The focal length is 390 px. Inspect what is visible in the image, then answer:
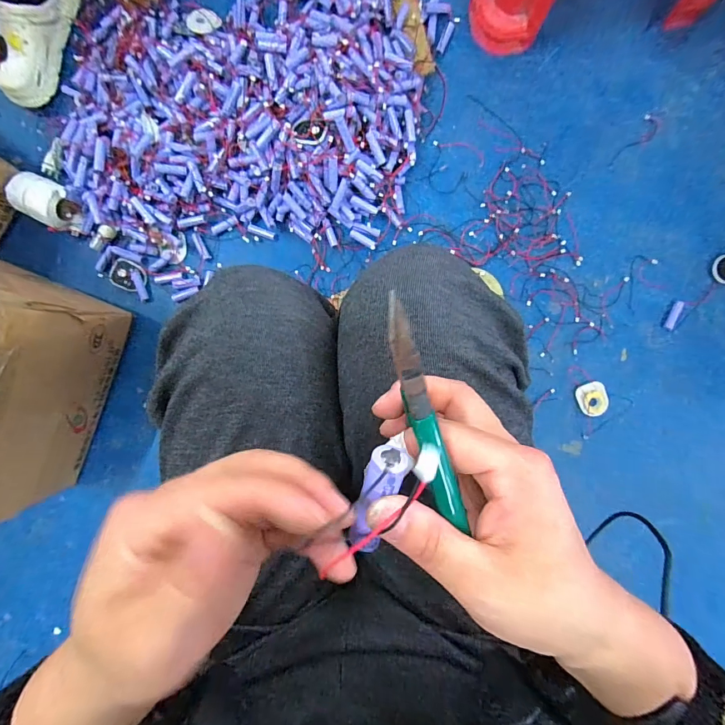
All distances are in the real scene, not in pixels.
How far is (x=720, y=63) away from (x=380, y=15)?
1.895 feet

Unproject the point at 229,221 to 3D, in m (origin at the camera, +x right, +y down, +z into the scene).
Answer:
(-0.237, -0.251, 0.691)

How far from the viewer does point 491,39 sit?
2.172 feet

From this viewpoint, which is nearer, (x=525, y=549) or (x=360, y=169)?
(x=525, y=549)

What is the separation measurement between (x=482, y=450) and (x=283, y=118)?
25.88 inches

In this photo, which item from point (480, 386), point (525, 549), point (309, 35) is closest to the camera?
point (525, 549)

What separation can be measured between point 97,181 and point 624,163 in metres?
0.904

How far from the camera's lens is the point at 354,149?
0.626m

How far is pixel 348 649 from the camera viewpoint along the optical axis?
259 millimetres

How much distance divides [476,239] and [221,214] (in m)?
0.452

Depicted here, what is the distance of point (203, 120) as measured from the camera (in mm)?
648

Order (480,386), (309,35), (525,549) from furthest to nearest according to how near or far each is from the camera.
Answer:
(309,35)
(480,386)
(525,549)

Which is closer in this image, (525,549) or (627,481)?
(525,549)

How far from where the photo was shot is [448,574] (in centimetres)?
13.9

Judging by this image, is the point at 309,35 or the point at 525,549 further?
the point at 309,35

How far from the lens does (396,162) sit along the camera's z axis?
65.6cm

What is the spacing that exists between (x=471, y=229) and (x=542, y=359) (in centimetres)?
26.3

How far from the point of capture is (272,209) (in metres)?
0.677

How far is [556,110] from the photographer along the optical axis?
68.0 centimetres

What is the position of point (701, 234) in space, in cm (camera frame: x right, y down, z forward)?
(58.8, -22.3, 67.6)

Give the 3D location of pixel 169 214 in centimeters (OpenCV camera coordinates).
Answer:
(-33.7, -25.9, 67.9)

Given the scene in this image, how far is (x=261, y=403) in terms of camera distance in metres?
0.256

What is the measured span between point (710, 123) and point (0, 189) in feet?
3.982
